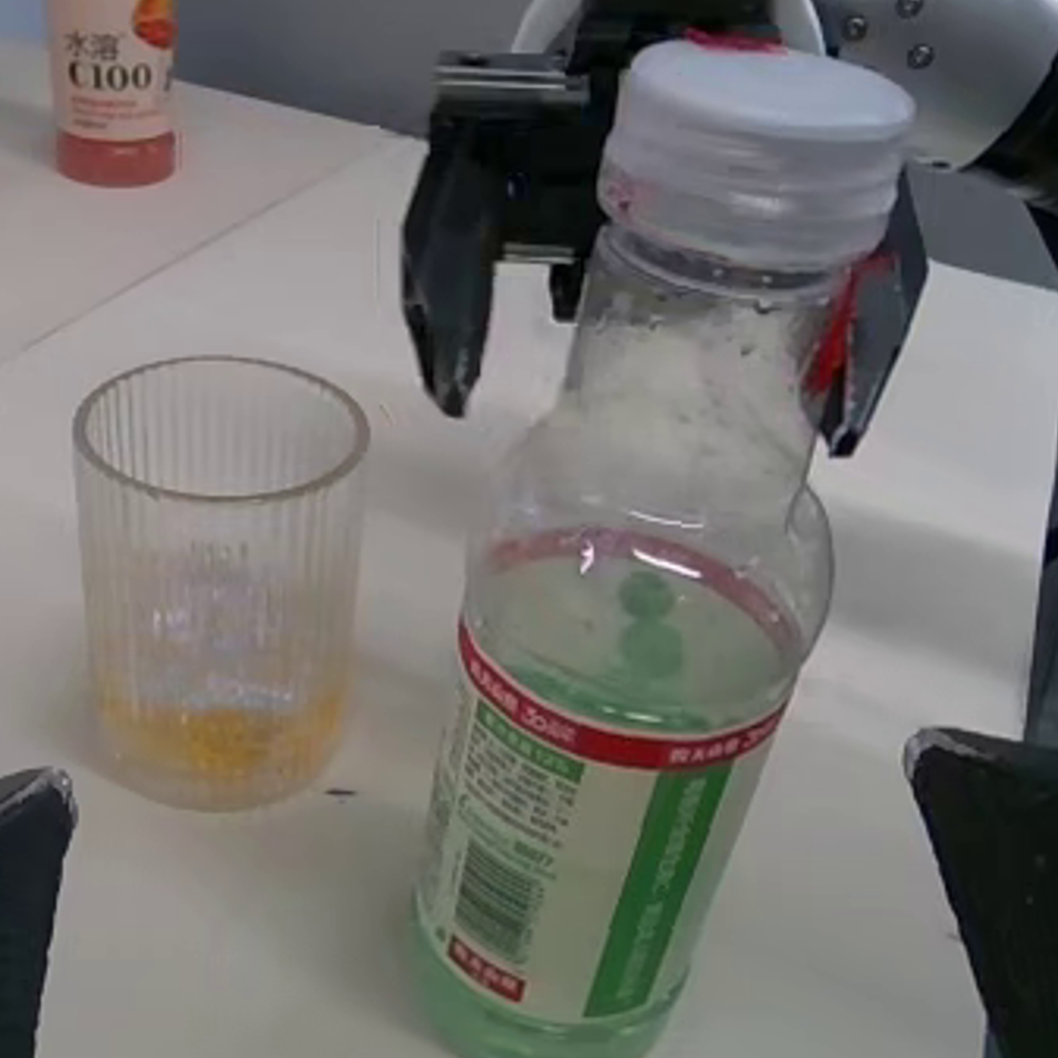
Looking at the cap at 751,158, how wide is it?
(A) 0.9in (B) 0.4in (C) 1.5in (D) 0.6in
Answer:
C
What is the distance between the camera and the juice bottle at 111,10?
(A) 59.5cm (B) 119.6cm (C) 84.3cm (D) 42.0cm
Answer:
A
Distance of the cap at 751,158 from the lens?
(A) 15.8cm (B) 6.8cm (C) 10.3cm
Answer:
A
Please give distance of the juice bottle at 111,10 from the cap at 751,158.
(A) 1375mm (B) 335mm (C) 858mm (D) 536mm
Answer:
D
